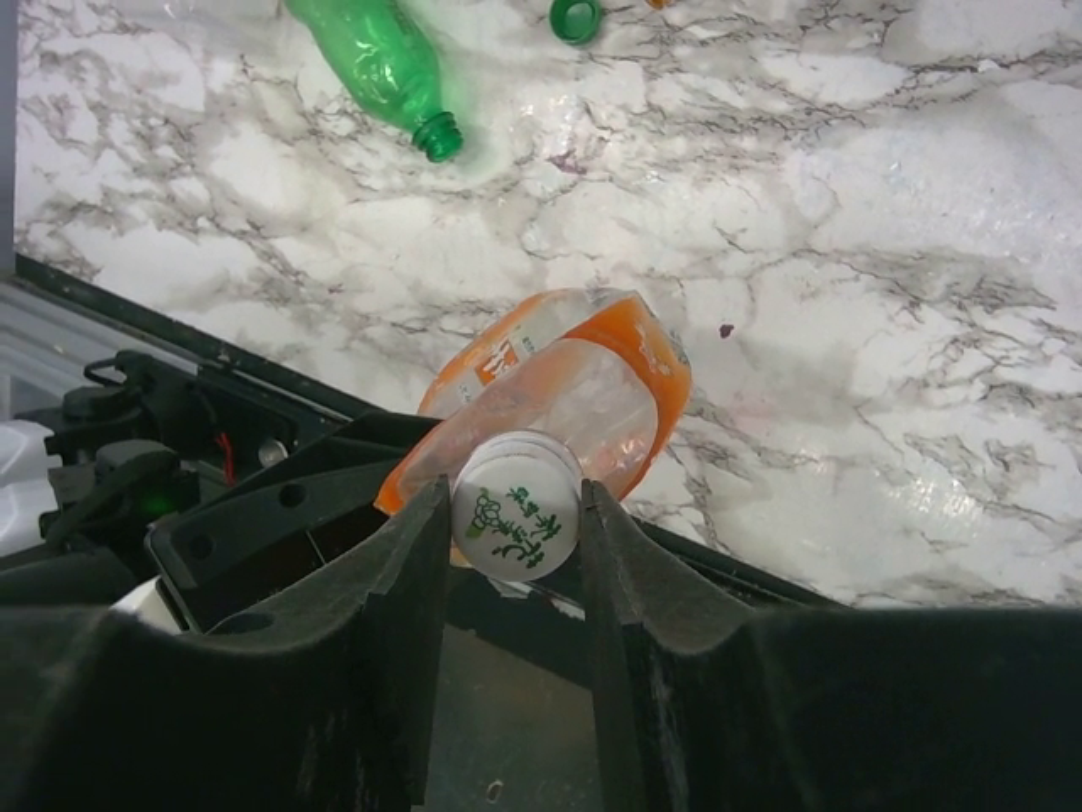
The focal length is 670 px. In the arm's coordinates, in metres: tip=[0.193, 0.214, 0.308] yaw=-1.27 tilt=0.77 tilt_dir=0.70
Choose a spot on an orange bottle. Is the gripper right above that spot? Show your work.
Orange bottle: at (558, 398)
Where the gripper would land: (520, 497)
Offset right in the picture ≈ -0.009 m (measured in the arm's xy plane; from this camera angle, the point appears right of the landing spot)
Offset up in the picture ≈ 0.014 m
Picture right, in the arm's axes = (cos(yaw), sin(yaw)) = (cos(-1.27), sin(-1.27)) = (0.296, -0.955)
Picture up, in the arm's axes = (-sin(yaw), cos(yaw)) = (0.955, 0.296)
Move = offset right · picture right + offset up · picture up = -0.009 · (0.296, -0.955) + 0.014 · (0.955, 0.296) = (0.011, 0.013) m
New position = tip + move = (0.193, 0.214) + (0.011, 0.013) = (0.204, 0.227) m
Length of the move = √(0.011² + 0.013²) = 0.017 m
Lined up (within 0.02 m)? 0.017 < 0.02, so yes
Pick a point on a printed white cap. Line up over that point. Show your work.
Printed white cap: at (513, 532)
Where the gripper would land: (520, 497)
Offset right in the picture ≈ 0.000 m
Offset up in the picture ≈ -0.006 m
Picture right, in the arm's axes = (cos(yaw), sin(yaw)) = (cos(-1.27), sin(-1.27)) = (0.296, -0.955)
Picture up, in the arm's axes = (-sin(yaw), cos(yaw)) = (0.955, 0.296)
Move = offset right · picture right + offset up · picture up = 0.000 · (0.296, -0.955) + (-0.006) · (0.955, 0.296) = (-0.006, -0.002) m
New position = tip + move = (0.193, 0.214) + (-0.006, -0.002) = (0.187, 0.212) m
Length of the move = √((-0.006)² + (-0.002)²) = 0.006 m
Lined up before the move (within 0.02 m)? 0.006 < 0.02, so yes
